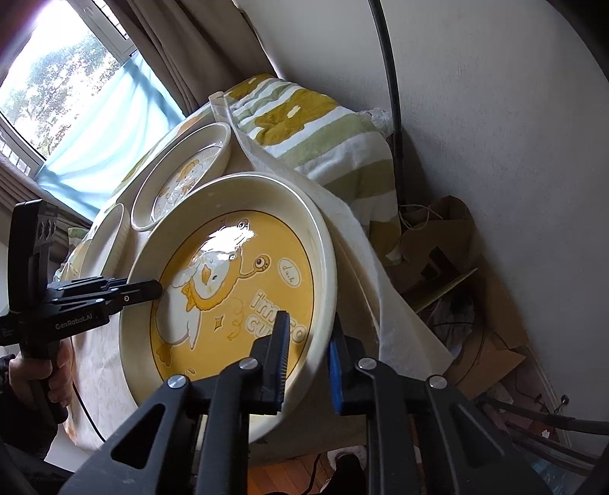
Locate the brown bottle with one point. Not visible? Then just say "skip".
skip
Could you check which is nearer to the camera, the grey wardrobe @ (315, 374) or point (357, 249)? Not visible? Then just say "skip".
skip
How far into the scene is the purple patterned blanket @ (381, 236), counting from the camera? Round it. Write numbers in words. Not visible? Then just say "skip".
skip
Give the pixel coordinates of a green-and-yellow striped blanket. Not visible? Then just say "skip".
(323, 140)
